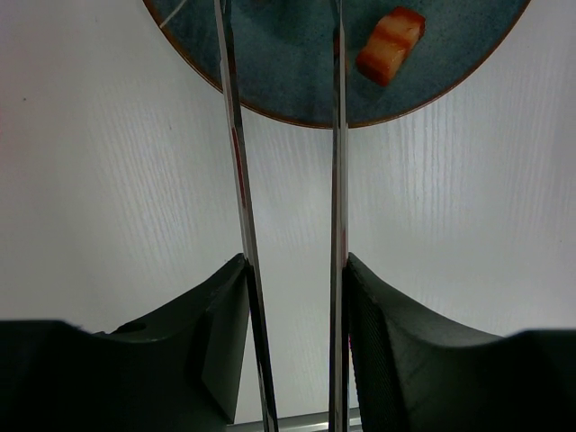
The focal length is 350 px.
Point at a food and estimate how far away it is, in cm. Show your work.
Location: (399, 31)
Opposite edges: (373, 31), (407, 55)
Size in the image = sqrt((407 - 373)**2 + (55 - 31)**2) = 42 px
True size ~ 2.1 cm
Depth = focal length * true size / size in the image = 350 * 2.1 / 42 = 17.5 cm
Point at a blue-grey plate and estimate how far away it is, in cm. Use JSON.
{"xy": [283, 36], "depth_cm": 19.1}
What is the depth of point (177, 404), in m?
0.065
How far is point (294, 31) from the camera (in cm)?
19.1
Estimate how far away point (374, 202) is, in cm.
24.3
